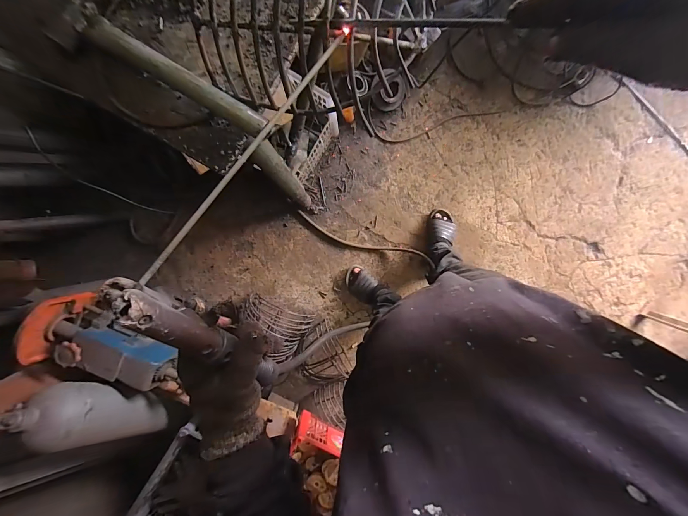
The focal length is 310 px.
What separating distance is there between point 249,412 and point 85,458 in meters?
1.05

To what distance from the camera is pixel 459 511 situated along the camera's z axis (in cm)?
17.3

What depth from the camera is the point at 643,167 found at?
1203 mm

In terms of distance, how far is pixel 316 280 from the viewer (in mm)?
1251

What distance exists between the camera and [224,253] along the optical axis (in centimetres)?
125.1

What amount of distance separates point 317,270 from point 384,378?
985 mm

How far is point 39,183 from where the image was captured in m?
1.08

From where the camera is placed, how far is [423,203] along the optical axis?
1223mm

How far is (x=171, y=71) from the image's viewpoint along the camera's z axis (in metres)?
0.31

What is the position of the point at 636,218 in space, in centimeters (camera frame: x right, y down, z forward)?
(115.8, -15.6, 122.4)

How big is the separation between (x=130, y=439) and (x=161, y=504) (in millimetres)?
288

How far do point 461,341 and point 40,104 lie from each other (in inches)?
54.28

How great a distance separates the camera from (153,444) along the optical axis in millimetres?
1145

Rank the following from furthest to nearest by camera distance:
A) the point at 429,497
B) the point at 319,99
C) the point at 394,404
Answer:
the point at 319,99 → the point at 394,404 → the point at 429,497

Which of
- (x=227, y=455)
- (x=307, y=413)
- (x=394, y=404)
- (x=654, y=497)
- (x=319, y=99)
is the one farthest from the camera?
(x=307, y=413)

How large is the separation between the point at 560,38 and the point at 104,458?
1454mm

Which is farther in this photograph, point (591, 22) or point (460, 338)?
point (460, 338)

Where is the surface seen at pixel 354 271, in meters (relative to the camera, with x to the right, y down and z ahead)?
(0.042, 0.053, 1.217)

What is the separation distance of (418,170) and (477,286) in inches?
38.10

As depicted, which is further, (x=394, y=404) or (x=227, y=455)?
(x=227, y=455)

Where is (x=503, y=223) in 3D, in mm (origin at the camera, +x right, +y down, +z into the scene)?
(632, -137, 1226)

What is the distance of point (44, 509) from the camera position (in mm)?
905

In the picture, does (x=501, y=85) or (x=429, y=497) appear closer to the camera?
(x=429, y=497)
